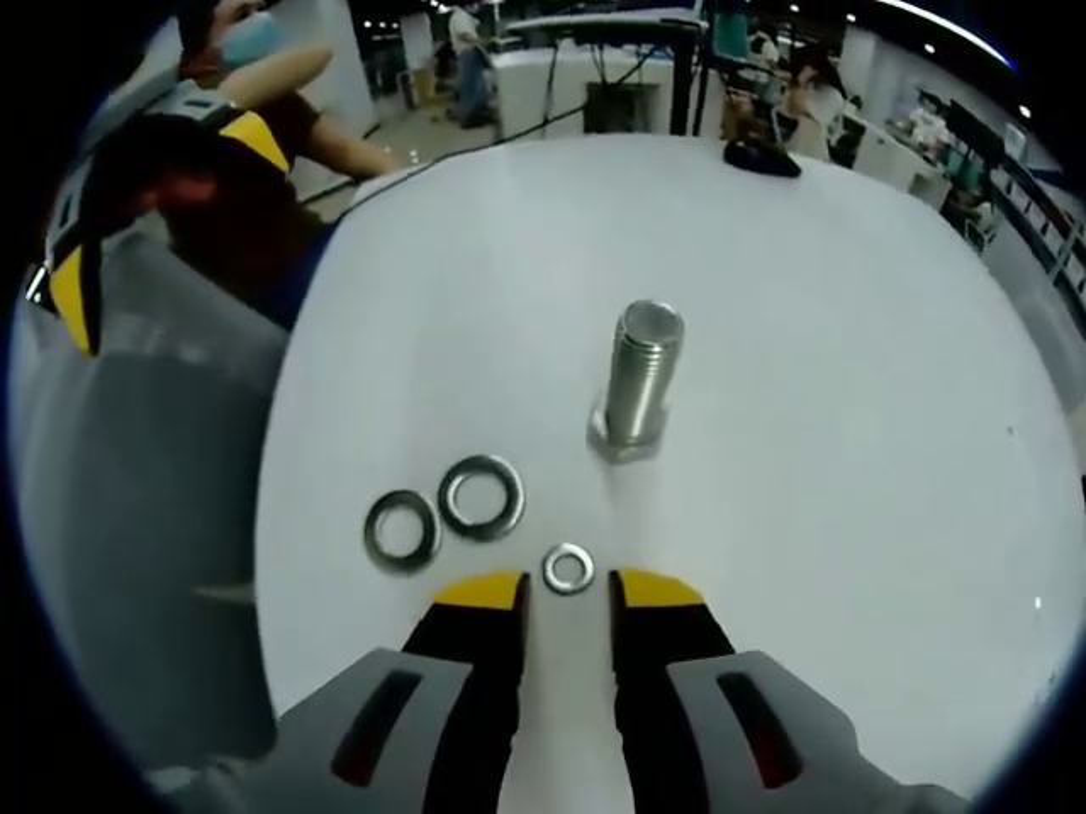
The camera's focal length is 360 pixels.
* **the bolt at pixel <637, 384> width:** 18 mm
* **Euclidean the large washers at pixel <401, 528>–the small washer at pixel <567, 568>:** 70 mm
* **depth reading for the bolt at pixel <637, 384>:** 107 mm
